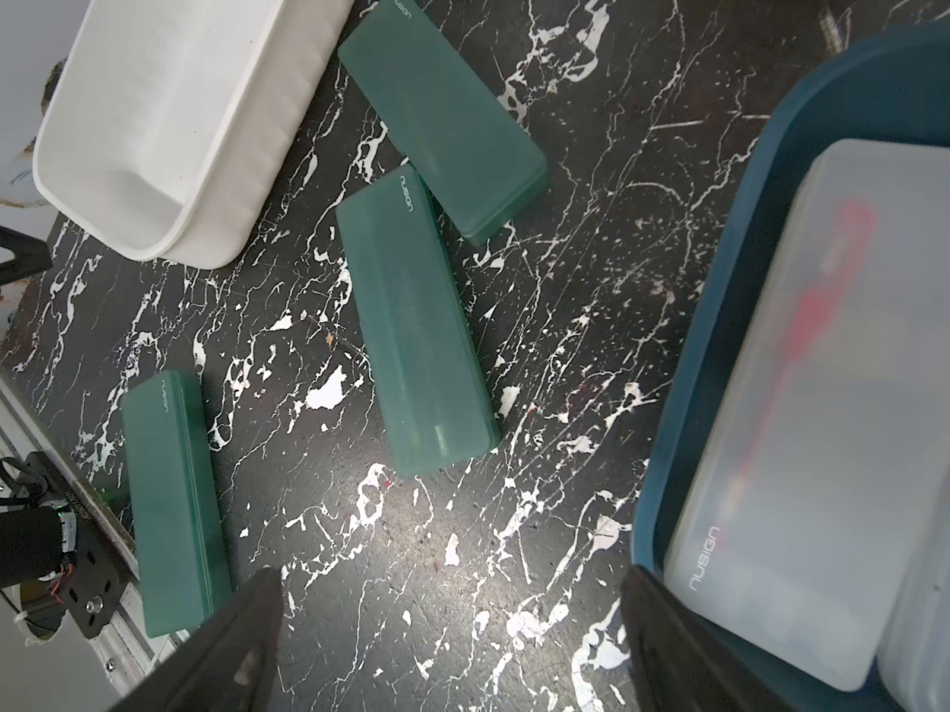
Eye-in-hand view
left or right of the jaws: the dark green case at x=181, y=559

Left.

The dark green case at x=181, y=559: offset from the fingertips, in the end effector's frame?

8.6 in left, 7.4 in down, 6.1 in forward.

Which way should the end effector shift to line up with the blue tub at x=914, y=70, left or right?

Right.

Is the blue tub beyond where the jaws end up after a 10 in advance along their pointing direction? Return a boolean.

False

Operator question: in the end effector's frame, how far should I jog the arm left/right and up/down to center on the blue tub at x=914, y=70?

6.8 in right, 4.4 in up.

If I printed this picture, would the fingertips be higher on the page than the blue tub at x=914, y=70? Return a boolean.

False.

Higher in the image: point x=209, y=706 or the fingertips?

The fingertips.

